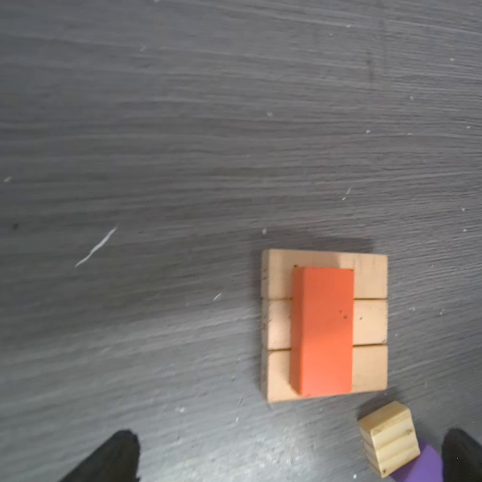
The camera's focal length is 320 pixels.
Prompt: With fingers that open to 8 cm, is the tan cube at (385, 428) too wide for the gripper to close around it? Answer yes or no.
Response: no

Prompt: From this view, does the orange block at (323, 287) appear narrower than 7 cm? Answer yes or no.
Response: yes

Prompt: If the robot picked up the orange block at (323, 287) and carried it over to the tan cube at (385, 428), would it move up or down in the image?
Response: down

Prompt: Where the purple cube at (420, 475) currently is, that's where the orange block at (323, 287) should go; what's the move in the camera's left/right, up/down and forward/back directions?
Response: 6.4 cm right, 11.0 cm down, 3.5 cm forward

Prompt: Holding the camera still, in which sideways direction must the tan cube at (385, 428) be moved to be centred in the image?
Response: left

